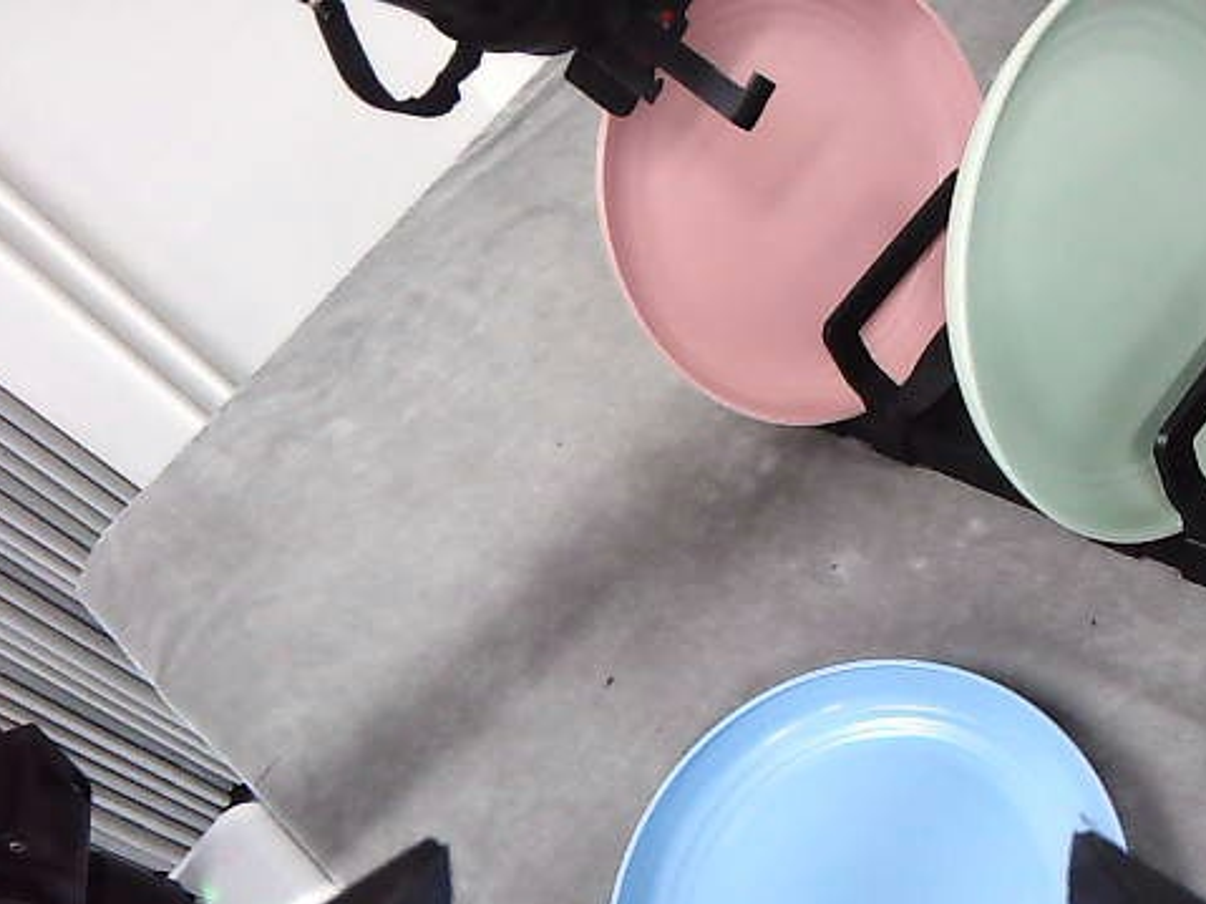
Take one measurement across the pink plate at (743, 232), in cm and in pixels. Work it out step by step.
Physical size ≈ 14.6 cm
Opposite edges: (610, 119), (896, 232)
Size in pixels = sqrt((896 - 610)^2 + (232 - 119)^2) = 308 px
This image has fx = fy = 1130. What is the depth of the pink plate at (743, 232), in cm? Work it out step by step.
Depth = focal length * physical size / size in pixels = 1130 * 14.6 / 308 = 53.6 cm
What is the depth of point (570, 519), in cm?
62.7
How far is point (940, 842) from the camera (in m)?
0.426
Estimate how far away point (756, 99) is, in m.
0.463
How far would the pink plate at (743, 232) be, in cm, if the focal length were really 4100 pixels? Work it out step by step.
Depth = focal length * physical size / size in pixels = 4100 * 14.6 / 308 = 194.4 cm
